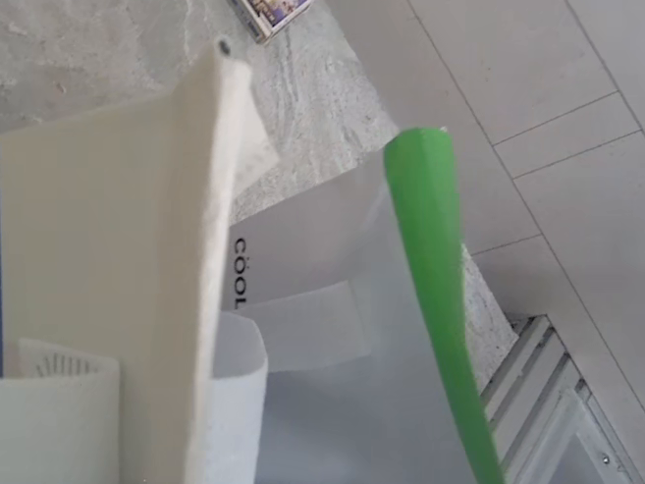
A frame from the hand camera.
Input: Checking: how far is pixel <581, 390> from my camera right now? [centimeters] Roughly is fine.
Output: 79 centimeters.
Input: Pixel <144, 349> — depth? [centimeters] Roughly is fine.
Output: 9 centimeters.
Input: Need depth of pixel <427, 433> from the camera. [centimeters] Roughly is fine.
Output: 24 centimeters.
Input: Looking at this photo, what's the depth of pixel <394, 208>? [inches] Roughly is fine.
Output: 9 inches.
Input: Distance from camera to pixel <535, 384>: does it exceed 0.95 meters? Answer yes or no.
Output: No.
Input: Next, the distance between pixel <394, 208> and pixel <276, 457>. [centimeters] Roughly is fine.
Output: 12 centimeters.
